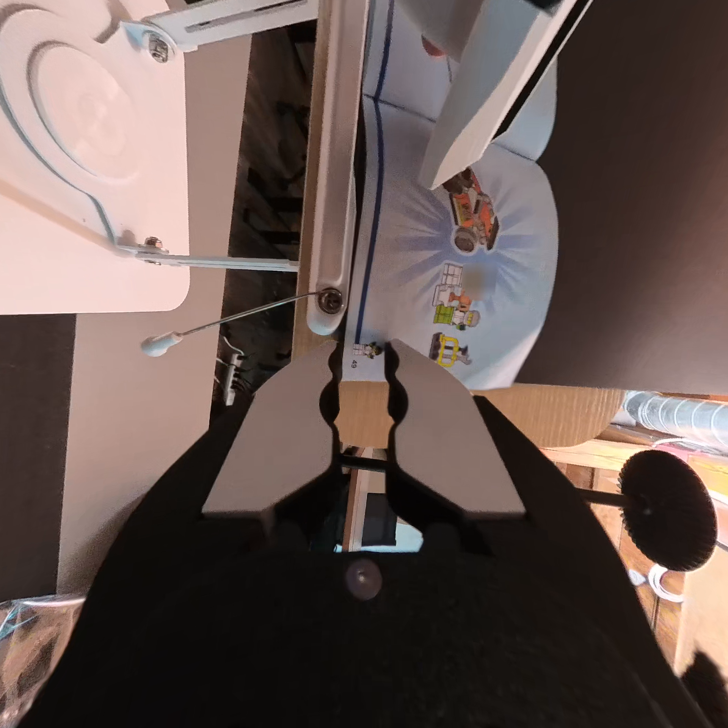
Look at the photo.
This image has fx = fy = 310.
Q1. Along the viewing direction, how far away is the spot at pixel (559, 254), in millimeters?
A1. The distance between the lens and the spot at pixel (559, 254) is 184 millimeters.

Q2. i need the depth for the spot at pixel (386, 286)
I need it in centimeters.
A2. Along the camera's viewing axis, the spot at pixel (386, 286) is 14.7 centimeters out.

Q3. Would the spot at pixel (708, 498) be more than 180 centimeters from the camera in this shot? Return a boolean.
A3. false

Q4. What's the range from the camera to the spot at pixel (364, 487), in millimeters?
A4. The camera is separated from the spot at pixel (364, 487) by 1757 millimeters.

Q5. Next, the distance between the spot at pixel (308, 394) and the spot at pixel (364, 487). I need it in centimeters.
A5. In the real scene, the spot at pixel (308, 394) and the spot at pixel (364, 487) are separated by 180.3 centimeters, point to point.

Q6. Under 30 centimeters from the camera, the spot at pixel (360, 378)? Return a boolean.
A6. true

